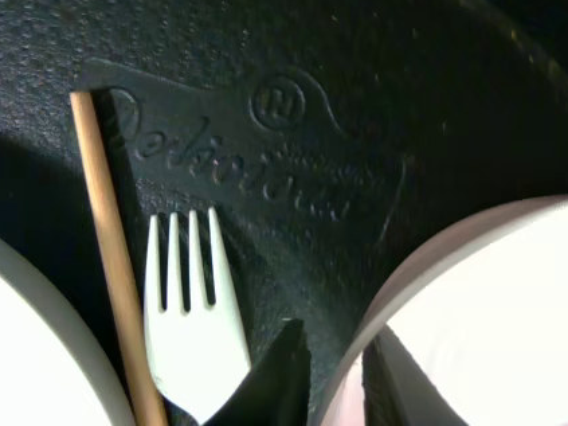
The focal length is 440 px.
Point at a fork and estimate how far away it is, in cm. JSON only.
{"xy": [195, 339], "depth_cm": 11.6}
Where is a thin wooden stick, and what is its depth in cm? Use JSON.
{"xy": [93, 159], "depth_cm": 11.1}
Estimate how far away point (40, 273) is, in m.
0.12
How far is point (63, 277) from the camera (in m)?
0.12
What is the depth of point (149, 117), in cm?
11.0
